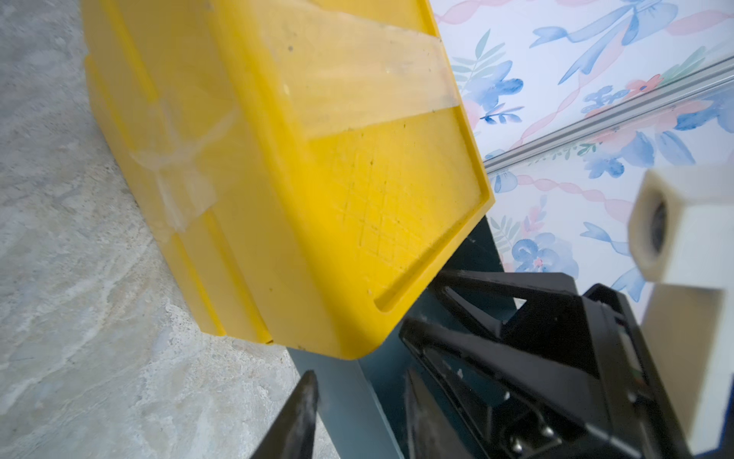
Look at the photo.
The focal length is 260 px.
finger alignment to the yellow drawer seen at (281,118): Left by 23 millimeters, up by 82 millimeters.
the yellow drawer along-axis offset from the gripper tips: 17 millimeters.
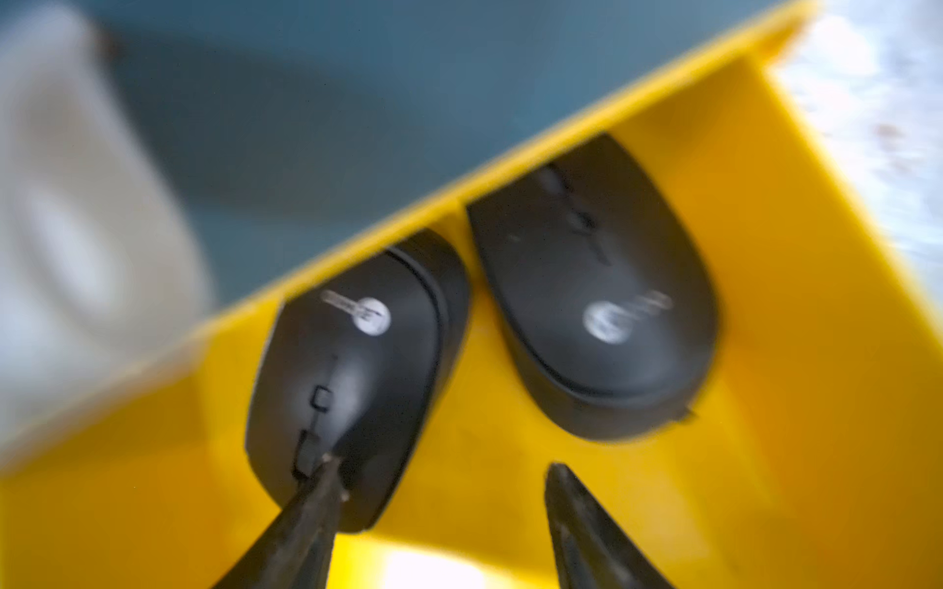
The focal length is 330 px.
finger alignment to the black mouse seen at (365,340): Left by 29 millimeters, up by 30 millimeters.
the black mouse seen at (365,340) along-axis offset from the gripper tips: 23 millimeters.
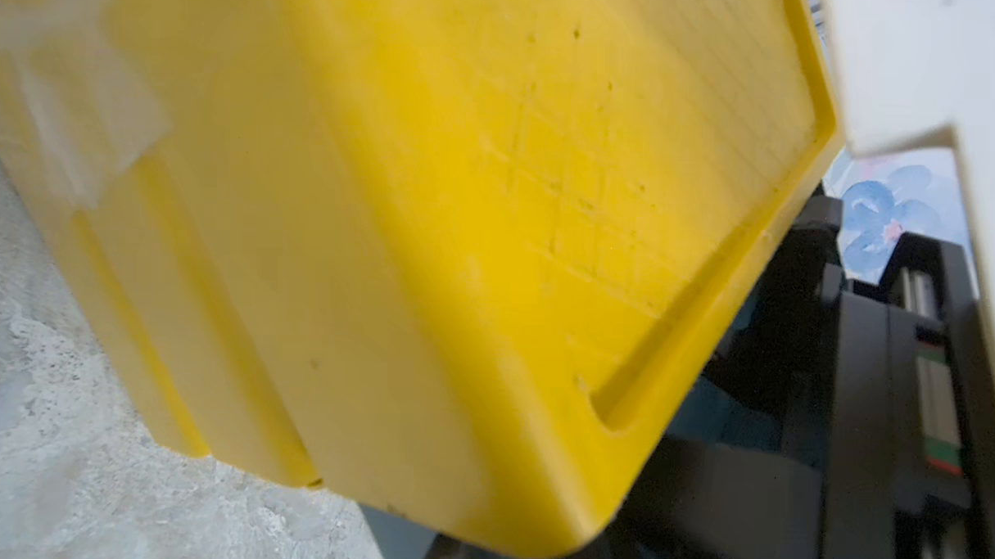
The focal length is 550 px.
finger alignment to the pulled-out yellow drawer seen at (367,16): Left by 16 millimeters, up by 81 millimeters.
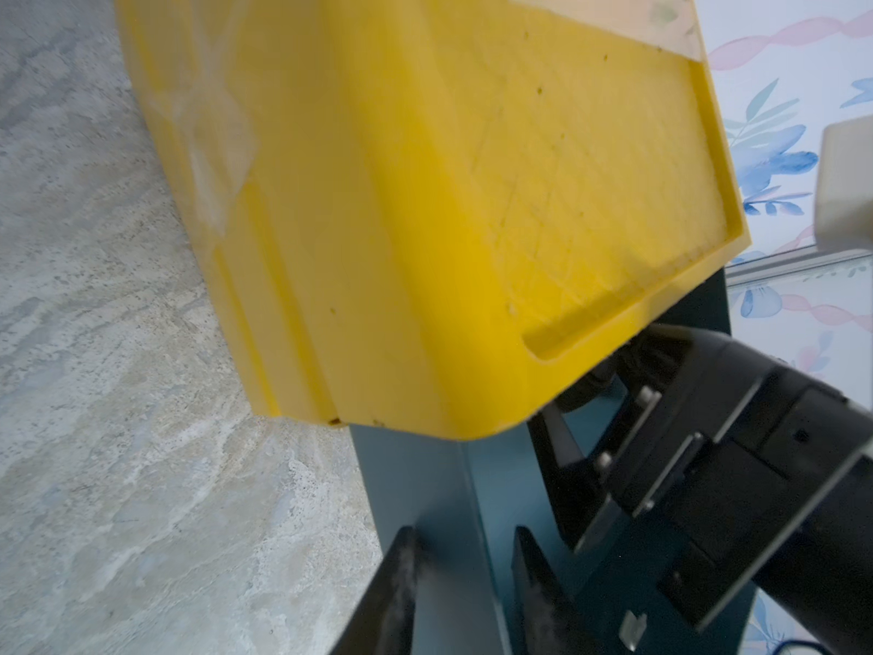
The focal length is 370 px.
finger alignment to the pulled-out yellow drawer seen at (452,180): Left by 2 millimeters, up by 82 millimeters.
